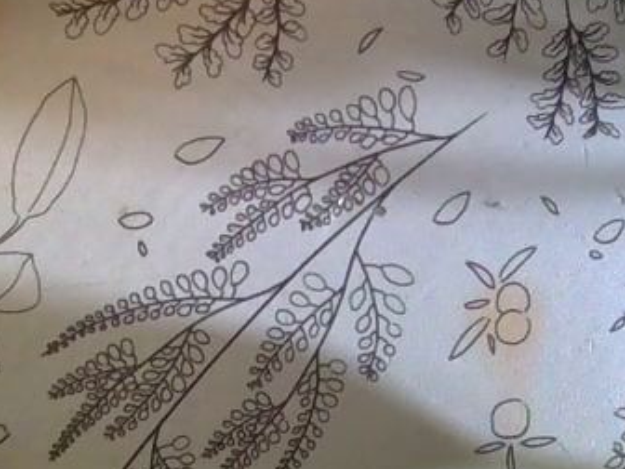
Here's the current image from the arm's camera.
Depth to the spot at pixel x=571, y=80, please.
The depth is 10.7cm.

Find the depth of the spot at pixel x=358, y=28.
The spot at pixel x=358, y=28 sits about 10.5cm away.

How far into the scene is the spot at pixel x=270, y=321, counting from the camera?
The spot at pixel x=270, y=321 sits about 10.1cm away.

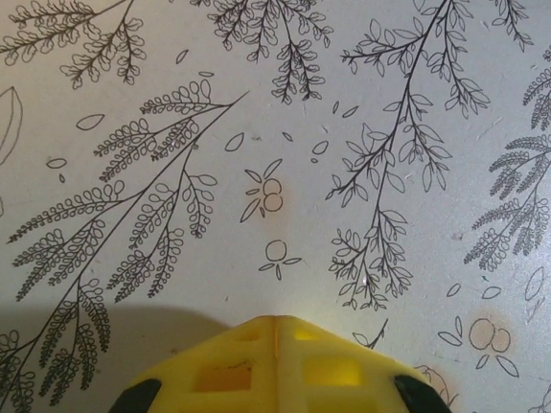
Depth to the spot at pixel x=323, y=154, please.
The depth is 10.3cm.

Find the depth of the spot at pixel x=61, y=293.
The spot at pixel x=61, y=293 sits about 8.8cm away.

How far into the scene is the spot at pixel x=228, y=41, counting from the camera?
The spot at pixel x=228, y=41 sits about 10.2cm away.

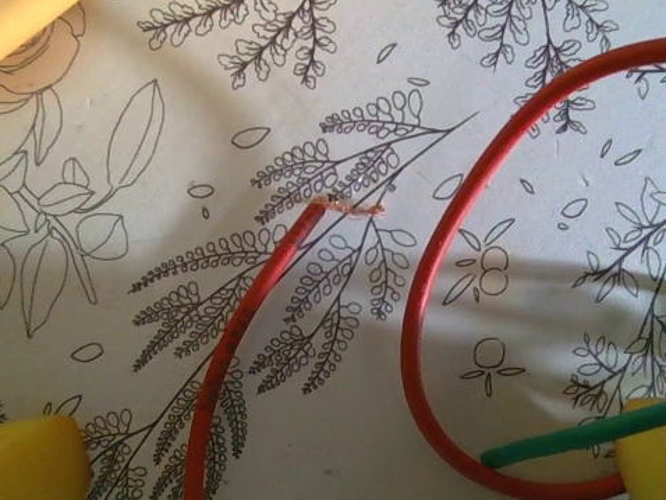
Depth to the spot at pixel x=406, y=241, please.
The depth is 9.8cm.

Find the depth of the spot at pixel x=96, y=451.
The spot at pixel x=96, y=451 sits about 9.5cm away.

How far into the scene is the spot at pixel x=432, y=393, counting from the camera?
The spot at pixel x=432, y=393 sits about 9.7cm away.

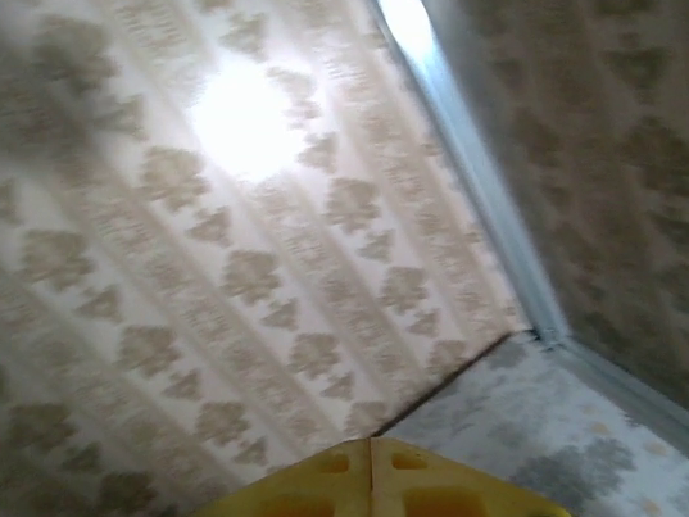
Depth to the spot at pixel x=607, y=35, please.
The depth is 31.8cm.

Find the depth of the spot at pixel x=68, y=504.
The spot at pixel x=68, y=504 sits about 59.1cm away.

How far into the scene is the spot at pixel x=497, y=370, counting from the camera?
The spot at pixel x=497, y=370 sits about 66.3cm away.

